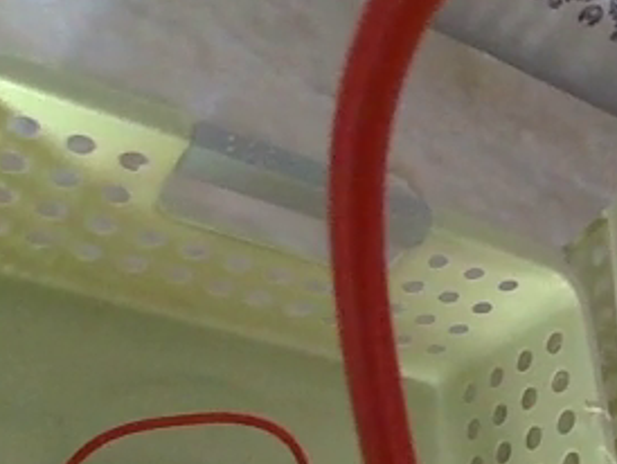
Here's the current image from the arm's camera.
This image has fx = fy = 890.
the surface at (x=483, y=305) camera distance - 312 millimeters
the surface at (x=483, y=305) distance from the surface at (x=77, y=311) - 137 millimeters
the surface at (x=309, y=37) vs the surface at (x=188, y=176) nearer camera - The surface at (x=188, y=176)
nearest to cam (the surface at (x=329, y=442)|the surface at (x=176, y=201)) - The surface at (x=176, y=201)
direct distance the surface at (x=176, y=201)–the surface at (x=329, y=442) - 106 millimeters
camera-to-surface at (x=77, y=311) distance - 301 millimeters
